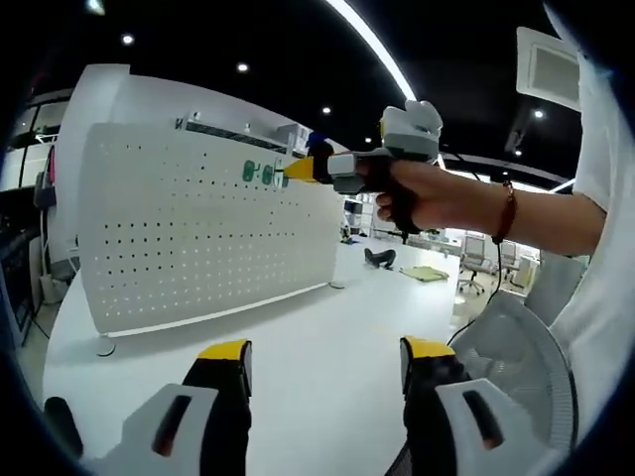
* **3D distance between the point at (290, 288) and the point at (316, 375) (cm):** 31.3
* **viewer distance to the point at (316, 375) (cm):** 28.8
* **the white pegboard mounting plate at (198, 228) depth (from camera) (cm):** 34.5
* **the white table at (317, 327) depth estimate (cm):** 43.8
